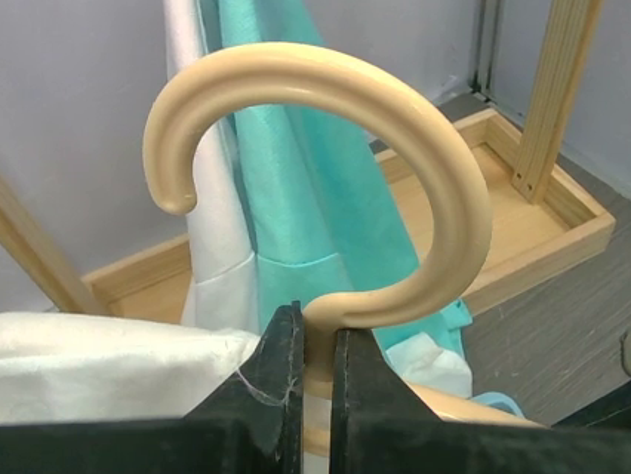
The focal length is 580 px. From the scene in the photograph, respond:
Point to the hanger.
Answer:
(445, 196)

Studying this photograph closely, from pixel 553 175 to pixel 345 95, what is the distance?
65.7 cm

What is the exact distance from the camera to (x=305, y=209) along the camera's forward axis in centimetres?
24.7

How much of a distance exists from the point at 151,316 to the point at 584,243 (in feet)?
1.625

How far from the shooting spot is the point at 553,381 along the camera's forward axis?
0.573m

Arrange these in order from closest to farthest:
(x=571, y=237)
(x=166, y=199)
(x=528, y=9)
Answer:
(x=166, y=199) < (x=571, y=237) < (x=528, y=9)

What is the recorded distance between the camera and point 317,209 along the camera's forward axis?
0.839 ft

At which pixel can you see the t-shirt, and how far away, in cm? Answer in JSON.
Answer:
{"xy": [30, 359], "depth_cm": 17.3}

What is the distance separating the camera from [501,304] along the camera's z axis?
2.093ft

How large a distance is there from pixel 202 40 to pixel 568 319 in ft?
1.712

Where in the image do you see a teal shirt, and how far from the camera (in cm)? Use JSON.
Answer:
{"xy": [296, 181], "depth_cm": 24.2}

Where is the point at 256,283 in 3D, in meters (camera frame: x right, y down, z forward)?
(-0.026, 0.021, 0.258)

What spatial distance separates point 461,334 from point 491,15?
481 millimetres

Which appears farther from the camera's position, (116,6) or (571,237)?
(571,237)

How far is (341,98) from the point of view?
3.47 inches

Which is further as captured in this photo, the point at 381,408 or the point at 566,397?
the point at 566,397

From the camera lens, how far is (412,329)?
520 mm

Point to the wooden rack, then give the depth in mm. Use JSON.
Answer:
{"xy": [571, 33], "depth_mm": 541}

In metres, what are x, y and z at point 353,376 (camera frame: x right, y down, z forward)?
(0.006, 0.024, 0.098)

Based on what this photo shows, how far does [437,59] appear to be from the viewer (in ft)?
2.825

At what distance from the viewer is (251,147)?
23.3 centimetres
